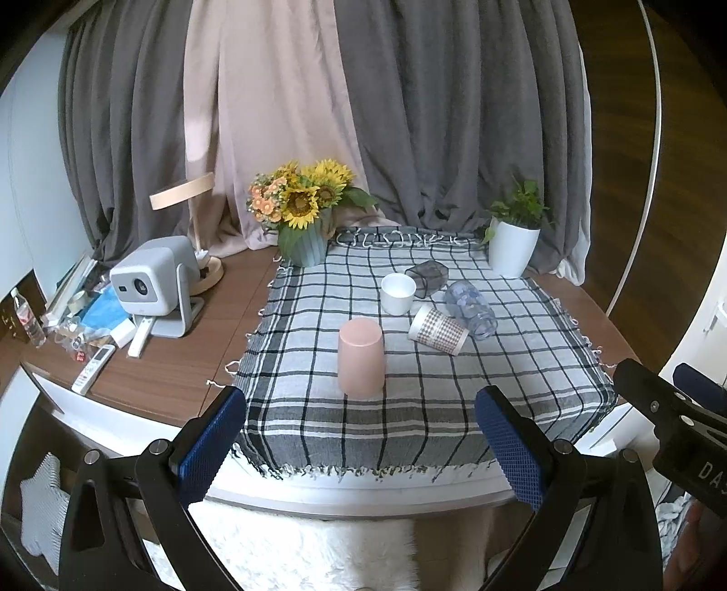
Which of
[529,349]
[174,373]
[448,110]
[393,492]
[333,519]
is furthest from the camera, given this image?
[333,519]

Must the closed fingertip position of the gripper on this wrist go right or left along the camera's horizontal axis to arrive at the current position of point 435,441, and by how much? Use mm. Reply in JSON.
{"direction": "right", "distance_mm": 108}

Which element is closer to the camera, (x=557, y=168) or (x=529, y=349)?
(x=529, y=349)

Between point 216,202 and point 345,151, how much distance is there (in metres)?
0.427

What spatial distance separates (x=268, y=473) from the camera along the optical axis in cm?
44.5

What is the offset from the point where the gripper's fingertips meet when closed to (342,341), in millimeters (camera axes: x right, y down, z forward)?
(-24, 7, 230)

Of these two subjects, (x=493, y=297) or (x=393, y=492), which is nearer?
(x=393, y=492)

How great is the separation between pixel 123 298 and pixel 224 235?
45.4cm

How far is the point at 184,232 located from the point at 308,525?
1111mm

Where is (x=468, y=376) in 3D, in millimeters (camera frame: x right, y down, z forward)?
(177, 111, 427)

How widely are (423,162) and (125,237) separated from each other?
103.6cm

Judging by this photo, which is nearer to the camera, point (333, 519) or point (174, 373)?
point (174, 373)

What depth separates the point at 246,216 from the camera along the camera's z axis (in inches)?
30.25

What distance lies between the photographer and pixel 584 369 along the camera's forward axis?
1.349 ft

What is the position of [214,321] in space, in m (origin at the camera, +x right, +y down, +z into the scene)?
(-0.319, 0.027, 0.550)

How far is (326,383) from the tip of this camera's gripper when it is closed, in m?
0.308

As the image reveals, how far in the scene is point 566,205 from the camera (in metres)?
0.567

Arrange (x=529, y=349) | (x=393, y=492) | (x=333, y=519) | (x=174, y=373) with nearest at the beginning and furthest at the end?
1. (x=174, y=373)
2. (x=529, y=349)
3. (x=393, y=492)
4. (x=333, y=519)

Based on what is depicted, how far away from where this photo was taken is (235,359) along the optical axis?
18.23 inches

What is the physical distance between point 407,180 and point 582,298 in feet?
1.992

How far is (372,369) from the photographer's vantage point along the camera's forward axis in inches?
14.74

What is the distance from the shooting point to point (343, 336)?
36.3 cm

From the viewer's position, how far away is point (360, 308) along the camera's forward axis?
576mm

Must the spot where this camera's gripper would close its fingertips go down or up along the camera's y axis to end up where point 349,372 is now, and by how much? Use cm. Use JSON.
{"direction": "down", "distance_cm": 5.2}

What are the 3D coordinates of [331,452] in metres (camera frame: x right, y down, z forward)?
(-0.045, 0.216, 0.380)

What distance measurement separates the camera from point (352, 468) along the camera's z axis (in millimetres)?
424
